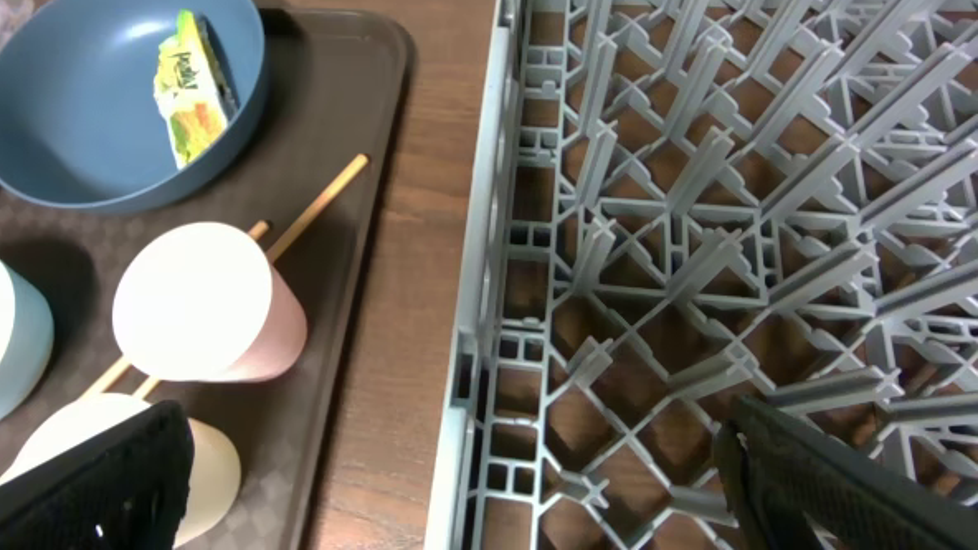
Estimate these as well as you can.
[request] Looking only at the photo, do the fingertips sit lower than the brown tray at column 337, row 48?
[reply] yes
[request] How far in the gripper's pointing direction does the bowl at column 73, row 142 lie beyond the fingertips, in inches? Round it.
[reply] 12
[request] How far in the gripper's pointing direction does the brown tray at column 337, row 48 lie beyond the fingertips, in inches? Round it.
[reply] 14
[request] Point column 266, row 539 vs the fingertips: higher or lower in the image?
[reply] lower
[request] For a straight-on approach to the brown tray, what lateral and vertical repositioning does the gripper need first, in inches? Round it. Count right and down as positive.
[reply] [-3, -2]
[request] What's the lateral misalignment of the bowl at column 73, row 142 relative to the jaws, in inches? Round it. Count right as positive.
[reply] -11
